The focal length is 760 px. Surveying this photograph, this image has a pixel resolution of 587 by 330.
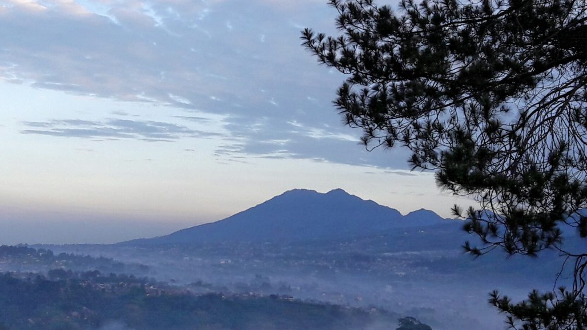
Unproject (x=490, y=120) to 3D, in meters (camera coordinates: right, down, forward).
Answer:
(1.91, -0.44, 7.59)

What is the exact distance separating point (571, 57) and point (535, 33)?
42 cm

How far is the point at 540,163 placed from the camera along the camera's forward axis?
24.2 feet

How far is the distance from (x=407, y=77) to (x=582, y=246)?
2.32 meters

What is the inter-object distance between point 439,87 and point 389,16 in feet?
2.99

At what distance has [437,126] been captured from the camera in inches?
303

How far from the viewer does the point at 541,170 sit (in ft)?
23.1

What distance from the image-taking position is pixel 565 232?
280 inches

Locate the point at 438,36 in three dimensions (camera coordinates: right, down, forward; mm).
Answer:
(1434, -1294, 7680)

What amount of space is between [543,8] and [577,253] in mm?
2432

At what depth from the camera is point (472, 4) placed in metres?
7.81

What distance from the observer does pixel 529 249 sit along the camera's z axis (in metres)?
7.06

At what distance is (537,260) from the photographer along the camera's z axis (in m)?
7.14

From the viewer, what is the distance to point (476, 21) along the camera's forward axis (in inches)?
306

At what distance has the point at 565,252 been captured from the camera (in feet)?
23.1

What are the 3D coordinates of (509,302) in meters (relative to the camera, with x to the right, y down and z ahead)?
(2.07, 1.33, 7.64)
